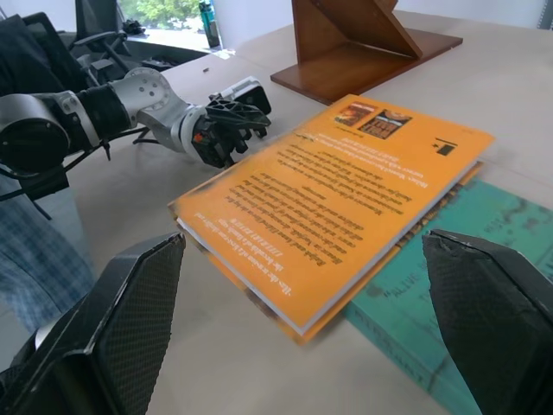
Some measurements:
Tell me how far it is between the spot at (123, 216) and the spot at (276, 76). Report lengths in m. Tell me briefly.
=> Close to 0.341 meters.
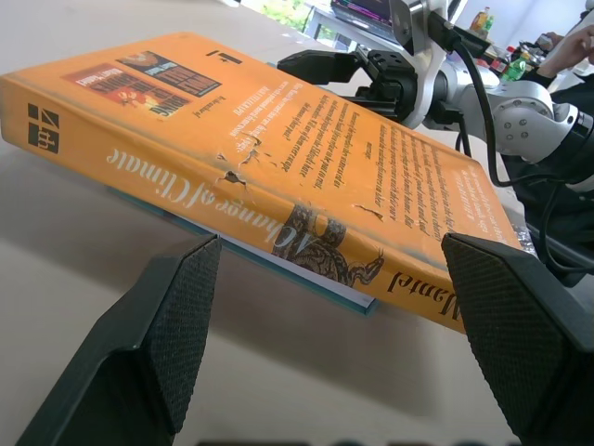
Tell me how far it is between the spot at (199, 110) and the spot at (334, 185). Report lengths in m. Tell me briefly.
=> Close to 0.073 meters.
